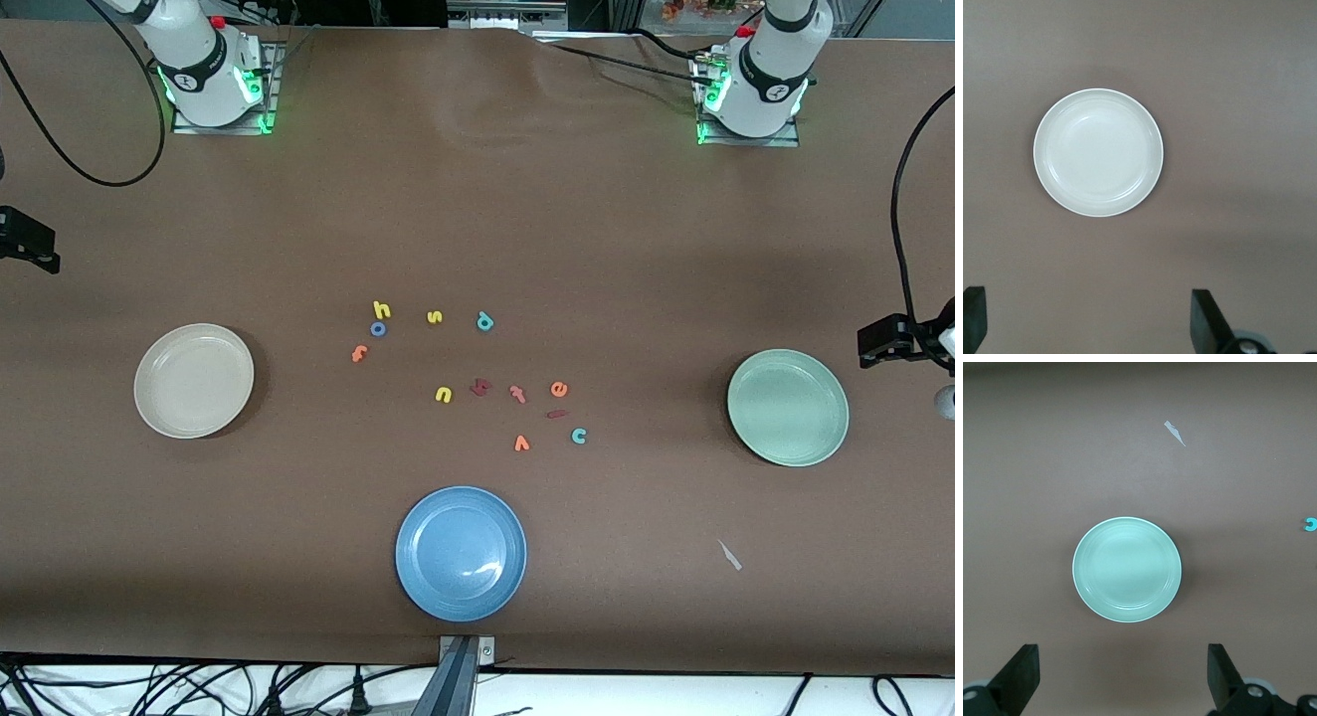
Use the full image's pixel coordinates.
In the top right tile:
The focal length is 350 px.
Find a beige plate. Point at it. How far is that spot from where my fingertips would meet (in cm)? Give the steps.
Where the fingertips would meet: pixel (1092, 296), depth ~ 16.4 cm
Beige plate: pixel (1099, 153), depth ~ 55.6 cm
Forward = object depth - fingertip depth = 55.6 - 16.4 = 39.2 cm
Right of the fingertips ~ -1.4 cm
Down from the fingertips ~ -8.6 cm
Total distance = sqrt(forward**2 + right**2 + down**2) = sqrt(39.2**2 + (-1.4)**2 + (-8.6)**2) = 40.2 cm
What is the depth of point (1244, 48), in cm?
52.9
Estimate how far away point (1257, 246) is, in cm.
58.3
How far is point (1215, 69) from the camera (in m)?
0.535
